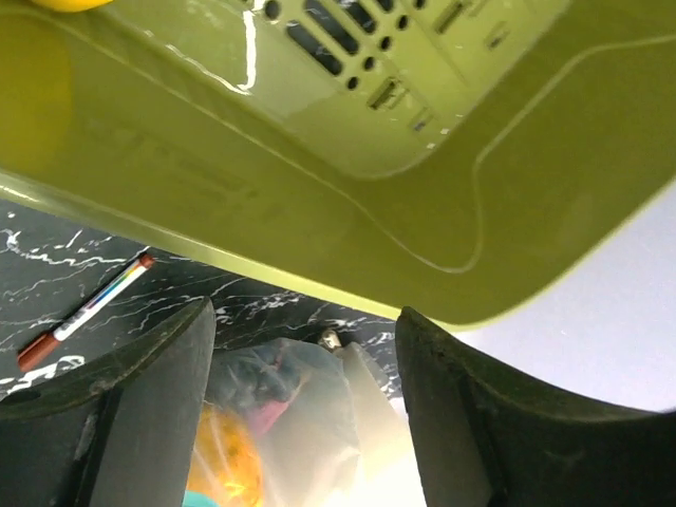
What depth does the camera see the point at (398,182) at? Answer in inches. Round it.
I'd estimate 14 in.
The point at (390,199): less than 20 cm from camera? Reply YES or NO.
NO.
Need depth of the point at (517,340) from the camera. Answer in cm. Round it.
I'd estimate 63 cm.
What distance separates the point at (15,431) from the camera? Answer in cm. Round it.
Somewhere near 5 cm.
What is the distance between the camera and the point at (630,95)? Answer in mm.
Approximately 312 mm.
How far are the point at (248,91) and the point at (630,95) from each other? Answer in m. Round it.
Roughly 0.25 m.
